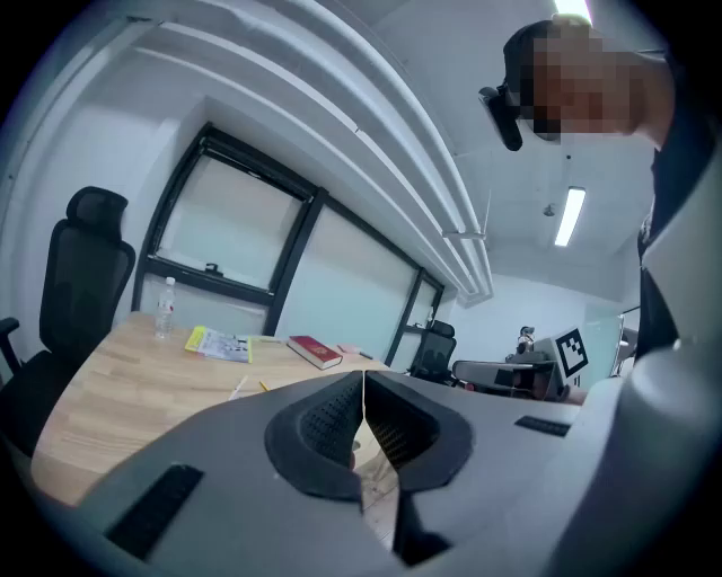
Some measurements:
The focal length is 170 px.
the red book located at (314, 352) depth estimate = 825 millimetres
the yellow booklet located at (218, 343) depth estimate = 573 millimetres
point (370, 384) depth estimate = 97 millimetres
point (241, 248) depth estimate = 988 millimetres
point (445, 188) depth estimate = 1023 millimetres
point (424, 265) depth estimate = 2219 millimetres
